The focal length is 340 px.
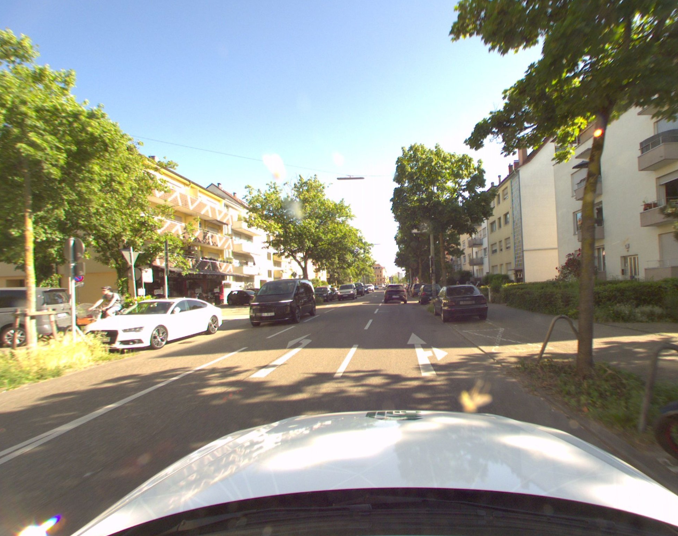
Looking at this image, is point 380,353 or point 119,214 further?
point 119,214

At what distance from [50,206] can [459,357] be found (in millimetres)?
10737

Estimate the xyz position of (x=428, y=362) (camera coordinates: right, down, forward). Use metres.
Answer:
(1.77, 1.82, 6.34)

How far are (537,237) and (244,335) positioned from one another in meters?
29.6

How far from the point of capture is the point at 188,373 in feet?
21.8

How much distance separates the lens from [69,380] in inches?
283

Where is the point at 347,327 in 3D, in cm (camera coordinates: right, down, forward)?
(38, 207, 1188)

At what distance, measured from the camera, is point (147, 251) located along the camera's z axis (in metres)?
25.1

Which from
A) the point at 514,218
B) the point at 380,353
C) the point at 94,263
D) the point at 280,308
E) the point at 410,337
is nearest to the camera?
the point at 380,353

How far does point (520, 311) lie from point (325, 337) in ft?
30.2

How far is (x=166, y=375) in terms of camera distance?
6.68 metres

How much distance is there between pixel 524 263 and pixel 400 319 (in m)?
23.0

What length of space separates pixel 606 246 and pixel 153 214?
2967 cm

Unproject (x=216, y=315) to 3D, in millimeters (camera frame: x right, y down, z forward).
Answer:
(-4600, 1822, 13830)

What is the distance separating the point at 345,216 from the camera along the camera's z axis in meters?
31.1

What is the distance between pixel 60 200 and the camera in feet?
33.0

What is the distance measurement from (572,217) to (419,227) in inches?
469

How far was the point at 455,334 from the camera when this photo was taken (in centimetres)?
962

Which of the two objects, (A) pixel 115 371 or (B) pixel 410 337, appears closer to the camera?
(A) pixel 115 371

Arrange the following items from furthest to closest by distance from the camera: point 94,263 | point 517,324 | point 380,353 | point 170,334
point 94,263, point 170,334, point 517,324, point 380,353

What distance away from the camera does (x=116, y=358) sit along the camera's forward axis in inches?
362

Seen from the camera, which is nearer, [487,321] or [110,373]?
[110,373]

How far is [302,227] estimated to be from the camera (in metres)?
30.9
